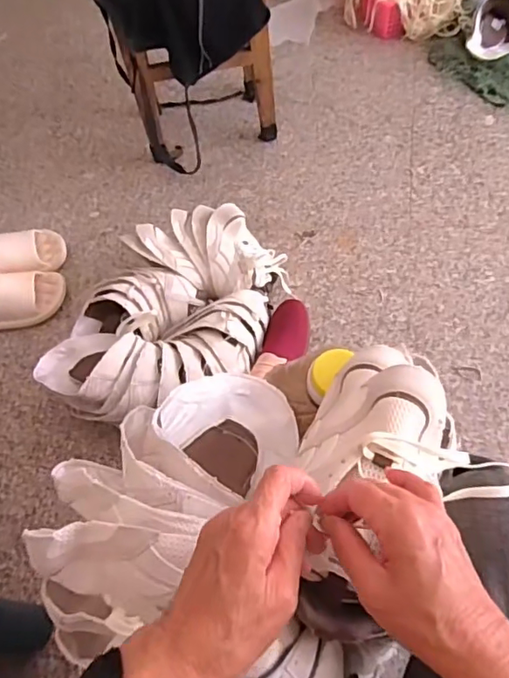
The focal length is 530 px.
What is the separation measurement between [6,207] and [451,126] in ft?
3.581

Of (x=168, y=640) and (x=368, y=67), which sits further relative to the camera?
(x=368, y=67)

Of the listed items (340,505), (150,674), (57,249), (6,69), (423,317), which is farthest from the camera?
(6,69)

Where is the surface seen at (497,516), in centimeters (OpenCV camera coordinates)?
(18.6, 13.6, 40.7)

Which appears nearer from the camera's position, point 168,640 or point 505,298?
point 168,640

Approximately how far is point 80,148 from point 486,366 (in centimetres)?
108.0

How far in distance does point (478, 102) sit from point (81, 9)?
1247 mm

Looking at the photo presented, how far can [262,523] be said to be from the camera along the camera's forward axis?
31.0 cm

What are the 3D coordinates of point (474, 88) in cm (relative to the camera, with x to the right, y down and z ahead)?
(57.5, -65.5, 134.6)

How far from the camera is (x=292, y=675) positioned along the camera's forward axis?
1.314 feet

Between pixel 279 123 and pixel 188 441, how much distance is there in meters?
1.018

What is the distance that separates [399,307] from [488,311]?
0.172m

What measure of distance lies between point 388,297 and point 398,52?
83.0 cm

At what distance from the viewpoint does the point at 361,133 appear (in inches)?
51.17

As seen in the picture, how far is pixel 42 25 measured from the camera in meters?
1.668

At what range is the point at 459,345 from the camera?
0.989m

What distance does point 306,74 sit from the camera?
4.625 ft

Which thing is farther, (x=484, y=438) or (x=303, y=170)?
(x=303, y=170)

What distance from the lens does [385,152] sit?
1265mm

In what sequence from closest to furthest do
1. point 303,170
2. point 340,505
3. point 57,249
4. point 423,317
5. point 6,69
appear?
point 340,505
point 423,317
point 57,249
point 303,170
point 6,69

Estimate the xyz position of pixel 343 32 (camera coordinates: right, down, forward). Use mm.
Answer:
(262, -902, 1523)

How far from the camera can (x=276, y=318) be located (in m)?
0.961

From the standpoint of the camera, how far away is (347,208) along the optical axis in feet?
3.879
